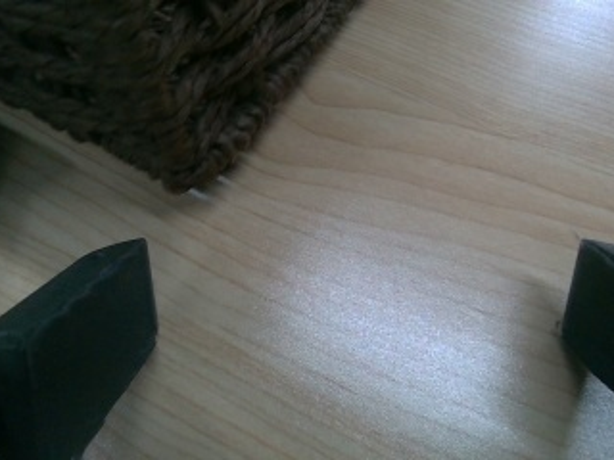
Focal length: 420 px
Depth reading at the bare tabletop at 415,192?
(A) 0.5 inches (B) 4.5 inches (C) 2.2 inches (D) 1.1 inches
B
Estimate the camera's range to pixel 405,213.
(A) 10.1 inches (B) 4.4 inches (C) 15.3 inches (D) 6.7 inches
B
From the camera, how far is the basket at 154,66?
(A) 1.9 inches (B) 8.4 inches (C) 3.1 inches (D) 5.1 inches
C
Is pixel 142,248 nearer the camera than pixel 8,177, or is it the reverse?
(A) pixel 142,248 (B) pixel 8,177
A
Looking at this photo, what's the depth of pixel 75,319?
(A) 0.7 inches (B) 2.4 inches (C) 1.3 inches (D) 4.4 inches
B
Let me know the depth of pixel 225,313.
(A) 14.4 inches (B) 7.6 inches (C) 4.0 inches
C
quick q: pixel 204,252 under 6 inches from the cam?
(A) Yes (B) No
A
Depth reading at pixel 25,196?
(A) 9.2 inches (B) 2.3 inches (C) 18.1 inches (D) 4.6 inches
D
